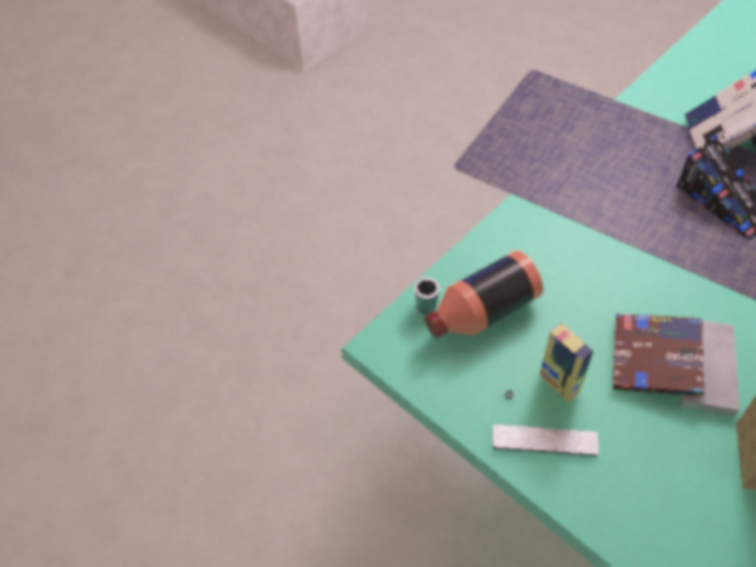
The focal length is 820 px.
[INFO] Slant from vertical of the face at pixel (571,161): 90°
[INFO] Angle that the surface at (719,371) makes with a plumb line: 90°
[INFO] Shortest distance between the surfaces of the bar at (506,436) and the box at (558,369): 4 centimeters
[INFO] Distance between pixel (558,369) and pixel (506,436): 10 centimeters
